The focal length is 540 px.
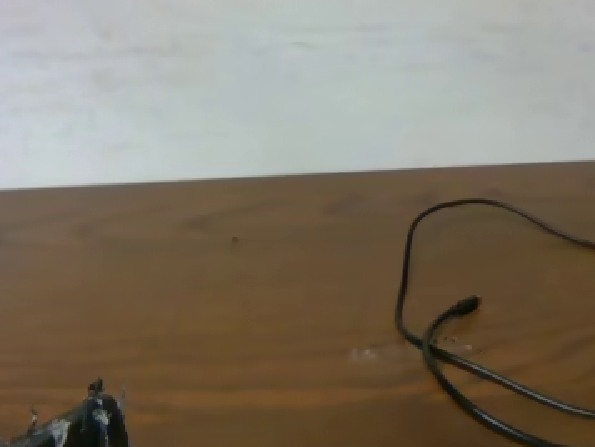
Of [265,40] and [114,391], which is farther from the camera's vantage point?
[265,40]

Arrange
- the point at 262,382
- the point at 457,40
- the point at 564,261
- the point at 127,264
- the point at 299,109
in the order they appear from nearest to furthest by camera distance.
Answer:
the point at 262,382 → the point at 564,261 → the point at 127,264 → the point at 457,40 → the point at 299,109

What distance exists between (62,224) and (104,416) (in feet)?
1.66

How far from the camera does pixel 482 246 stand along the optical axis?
1.485 ft

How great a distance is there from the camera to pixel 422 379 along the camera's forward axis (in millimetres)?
324

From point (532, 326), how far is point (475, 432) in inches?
4.15

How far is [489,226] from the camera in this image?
1.578 ft

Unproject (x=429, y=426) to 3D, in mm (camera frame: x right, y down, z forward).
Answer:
(74, 114, 291)

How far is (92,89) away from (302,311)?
13.68 inches

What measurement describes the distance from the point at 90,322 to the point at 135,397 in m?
0.10

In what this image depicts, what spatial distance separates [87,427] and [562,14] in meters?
0.59

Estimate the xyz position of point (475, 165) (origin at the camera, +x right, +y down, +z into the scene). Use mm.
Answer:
(206, -67, 604)

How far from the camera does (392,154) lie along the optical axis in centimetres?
60.5

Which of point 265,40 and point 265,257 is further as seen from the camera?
point 265,40

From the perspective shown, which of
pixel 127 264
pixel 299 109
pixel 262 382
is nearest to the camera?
pixel 262 382

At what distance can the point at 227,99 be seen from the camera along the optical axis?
58.8 centimetres

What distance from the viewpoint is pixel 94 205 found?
0.59 meters

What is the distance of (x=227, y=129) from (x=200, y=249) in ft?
0.54

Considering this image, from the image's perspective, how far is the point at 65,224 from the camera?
562 millimetres

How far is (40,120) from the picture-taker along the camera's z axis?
612 mm

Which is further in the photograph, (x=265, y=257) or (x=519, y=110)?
(x=519, y=110)

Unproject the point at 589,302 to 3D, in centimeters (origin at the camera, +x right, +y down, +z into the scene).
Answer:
(21.4, 5.8, 36.7)

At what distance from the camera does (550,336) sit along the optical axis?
0.34 meters
